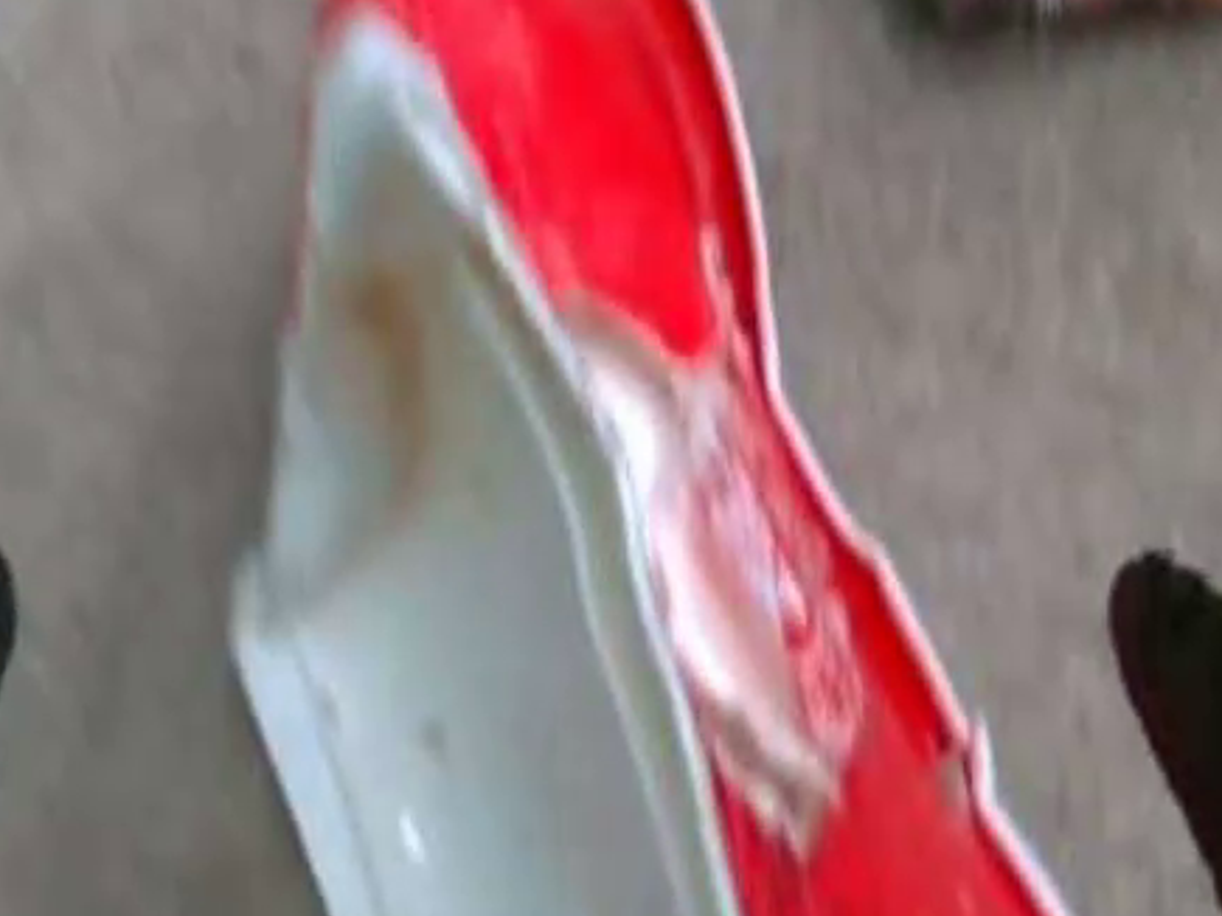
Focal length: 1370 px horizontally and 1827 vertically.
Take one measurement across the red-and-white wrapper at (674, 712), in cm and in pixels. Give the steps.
Real span ≈ 9.1 cm
Edges: (310, 864), (912, 614)
Span in pixels = sqrt((912 - 310)^2 + (864 - 614)^2) = 652 px
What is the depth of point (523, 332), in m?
0.152
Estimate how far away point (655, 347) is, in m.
0.167
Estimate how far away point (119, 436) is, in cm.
21.3
